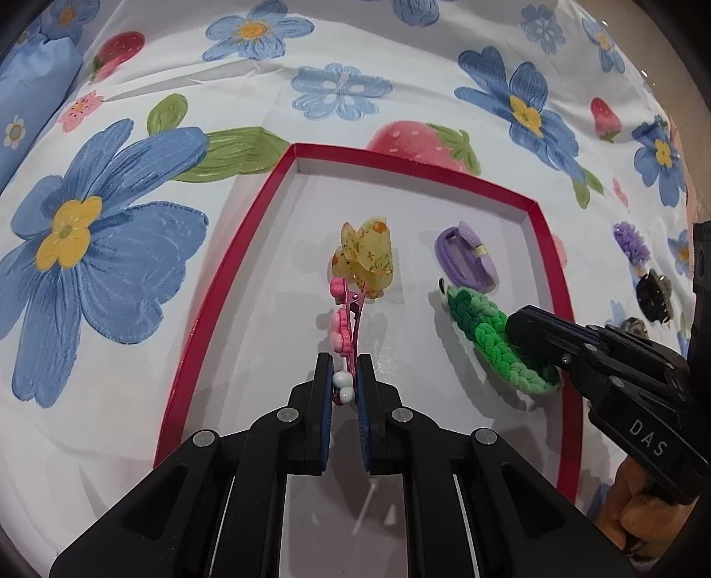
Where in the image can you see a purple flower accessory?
(630, 242)

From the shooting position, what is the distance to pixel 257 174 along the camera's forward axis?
7.52 inches

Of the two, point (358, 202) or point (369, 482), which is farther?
point (358, 202)

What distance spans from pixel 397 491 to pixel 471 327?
0.10m

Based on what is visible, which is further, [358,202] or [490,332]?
[358,202]

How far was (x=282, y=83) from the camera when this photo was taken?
23.7 cm

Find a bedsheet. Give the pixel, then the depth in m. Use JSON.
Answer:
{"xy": [133, 266], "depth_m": 0.139}

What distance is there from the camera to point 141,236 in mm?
148

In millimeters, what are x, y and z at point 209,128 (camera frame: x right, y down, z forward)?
(-124, -152, 200)

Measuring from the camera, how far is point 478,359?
0.478 ft

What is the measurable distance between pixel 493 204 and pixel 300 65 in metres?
0.26

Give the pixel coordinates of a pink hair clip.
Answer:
[351,320]

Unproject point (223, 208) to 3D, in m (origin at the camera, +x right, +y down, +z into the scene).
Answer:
(-0.081, -0.058, 0.169)

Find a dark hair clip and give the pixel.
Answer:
(653,294)

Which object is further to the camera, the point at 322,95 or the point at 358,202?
the point at 322,95

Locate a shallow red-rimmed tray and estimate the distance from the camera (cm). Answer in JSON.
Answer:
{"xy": [248, 245], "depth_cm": 15.3}

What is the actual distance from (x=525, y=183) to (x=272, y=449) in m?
0.31

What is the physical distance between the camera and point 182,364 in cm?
10.6

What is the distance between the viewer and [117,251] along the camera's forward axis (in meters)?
0.14

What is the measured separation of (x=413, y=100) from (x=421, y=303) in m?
0.25

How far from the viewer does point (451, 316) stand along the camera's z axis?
0.16m

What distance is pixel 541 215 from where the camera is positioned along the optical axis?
0.576 feet
